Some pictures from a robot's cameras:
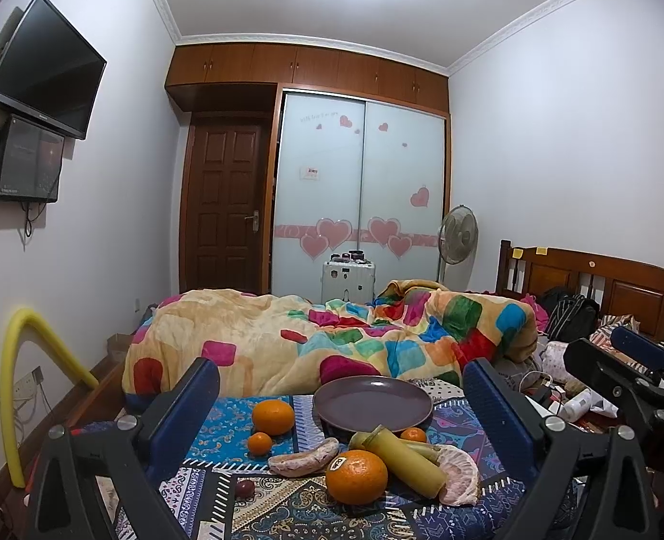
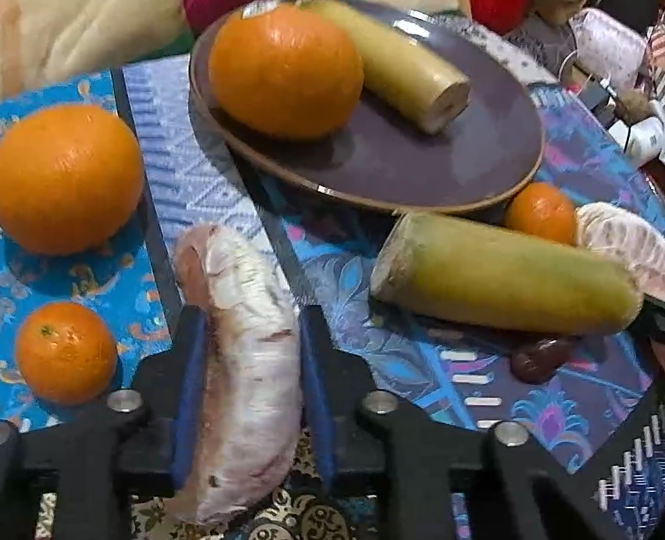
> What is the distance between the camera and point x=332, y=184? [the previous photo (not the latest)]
About 2.30m from the camera.
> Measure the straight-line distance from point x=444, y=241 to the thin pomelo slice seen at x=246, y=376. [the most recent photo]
About 0.08m.
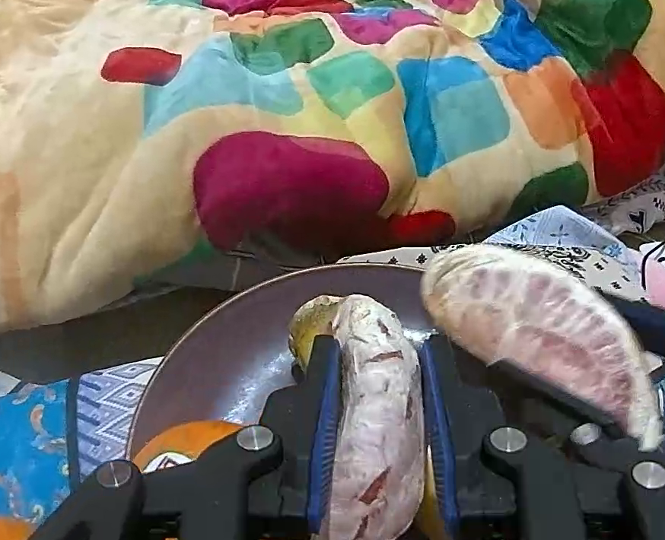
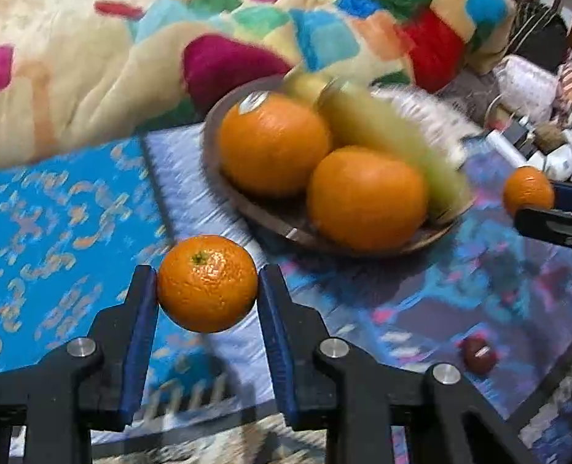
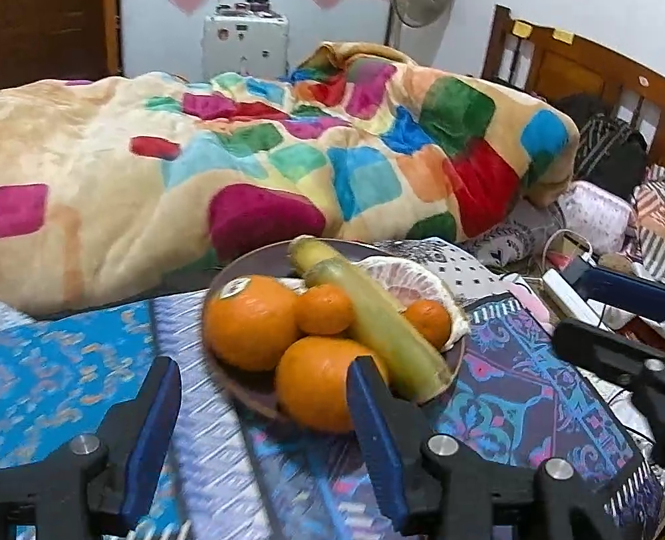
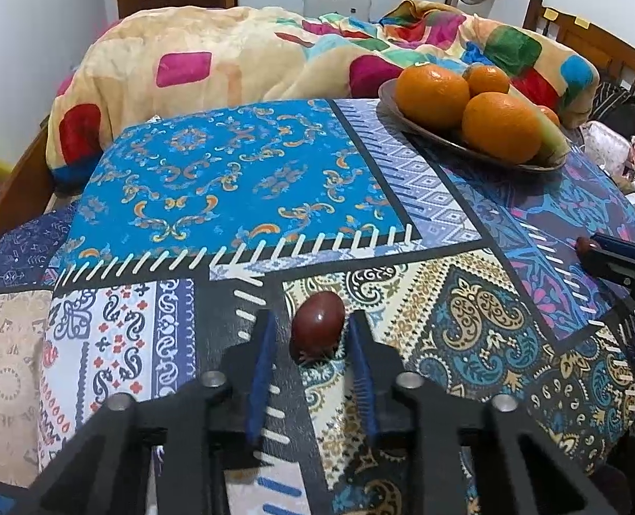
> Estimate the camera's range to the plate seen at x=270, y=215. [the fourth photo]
Depth: 0.21m.
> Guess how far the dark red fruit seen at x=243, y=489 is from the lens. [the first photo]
It's 0.24m away.
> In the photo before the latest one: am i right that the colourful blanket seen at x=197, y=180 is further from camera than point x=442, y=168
No
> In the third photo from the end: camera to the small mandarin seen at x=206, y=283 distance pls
It's 0.11m away.
